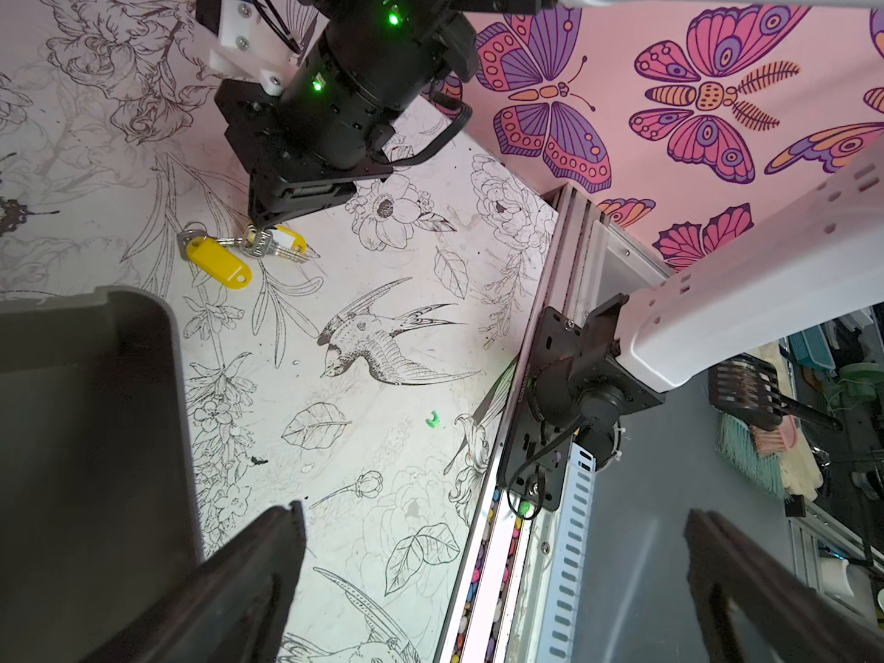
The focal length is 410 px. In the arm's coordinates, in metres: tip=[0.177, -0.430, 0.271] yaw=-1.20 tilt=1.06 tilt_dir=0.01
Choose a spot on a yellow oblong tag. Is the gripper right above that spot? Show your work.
Yellow oblong tag: at (209, 255)
Spot straight below the gripper: (302, 532)
Offset right in the image: about -0.105 m
Offset up in the image: about 0.174 m
Image right, in the arm's axes = (cos(yaw), sin(yaw)) = (cos(-1.20), sin(-1.20)) = (0.362, -0.932)
Image up, in the arm's axes = (-sin(yaw), cos(yaw)) = (0.932, 0.362)
Move = offset right * image right + offset up * image up = -0.105 * (0.362, -0.932) + 0.174 * (0.932, 0.362) = (0.124, 0.161) m
Goal = tip + move = (0.177, -0.430) + (0.124, 0.161) = (0.301, -0.269) m
Distance to move = sqrt(0.124^2 + 0.161^2) = 0.203 m
Lined up (within 0.02 m)? 0.203 >= 0.02, so no
